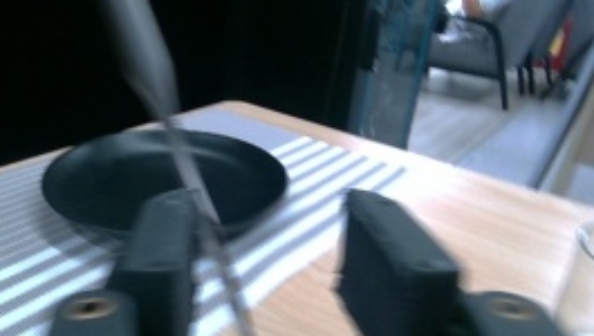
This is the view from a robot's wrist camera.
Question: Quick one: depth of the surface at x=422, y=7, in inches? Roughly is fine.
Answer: Approx. 75 in

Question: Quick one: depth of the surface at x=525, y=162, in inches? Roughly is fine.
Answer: Approx. 98 in

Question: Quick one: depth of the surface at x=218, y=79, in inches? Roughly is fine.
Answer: Approx. 63 in

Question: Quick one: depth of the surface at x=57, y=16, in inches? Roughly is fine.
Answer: Approx. 45 in

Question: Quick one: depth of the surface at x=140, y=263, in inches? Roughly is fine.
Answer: Approx. 3 in

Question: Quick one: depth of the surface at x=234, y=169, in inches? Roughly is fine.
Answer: Approx. 19 in

